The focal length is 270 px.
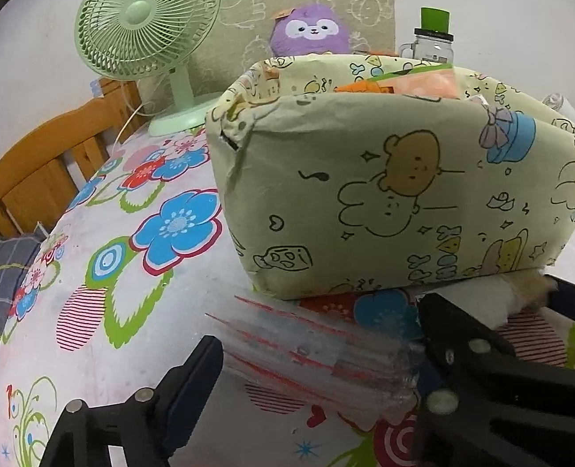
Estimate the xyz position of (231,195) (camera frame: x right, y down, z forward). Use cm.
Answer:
(-1.8, -1.2, 8.5)

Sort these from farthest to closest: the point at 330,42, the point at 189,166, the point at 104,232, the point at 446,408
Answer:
the point at 330,42
the point at 189,166
the point at 104,232
the point at 446,408

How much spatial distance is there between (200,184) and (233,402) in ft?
0.627

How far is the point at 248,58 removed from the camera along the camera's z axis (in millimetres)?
470

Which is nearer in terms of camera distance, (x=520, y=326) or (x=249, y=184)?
(x=249, y=184)

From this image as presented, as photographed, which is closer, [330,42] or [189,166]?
[189,166]

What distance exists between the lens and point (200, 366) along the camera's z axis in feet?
0.276

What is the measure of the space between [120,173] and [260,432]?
346mm

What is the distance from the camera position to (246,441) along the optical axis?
0.286 ft

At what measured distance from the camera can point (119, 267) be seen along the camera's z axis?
176mm

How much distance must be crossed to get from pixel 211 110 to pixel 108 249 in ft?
0.598

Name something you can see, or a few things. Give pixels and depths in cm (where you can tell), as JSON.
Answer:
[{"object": "pale green cartoon-print fabric bin", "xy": [400, 189], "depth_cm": 8.2}, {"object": "green desk fan", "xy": [144, 34]}, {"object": "green lid", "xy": [435, 19]}, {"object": "wooden chair", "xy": [47, 162]}, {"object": "purple plush toy", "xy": [307, 30]}]

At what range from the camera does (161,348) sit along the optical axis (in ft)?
0.408

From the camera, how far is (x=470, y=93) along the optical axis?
0.577 feet

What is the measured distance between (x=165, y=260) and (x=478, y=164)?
0.598 feet

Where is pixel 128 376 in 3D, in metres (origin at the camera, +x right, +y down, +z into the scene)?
(-0.088, 0.073, 0.113)

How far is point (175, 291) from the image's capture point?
0.152 meters

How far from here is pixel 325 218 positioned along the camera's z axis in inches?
3.56
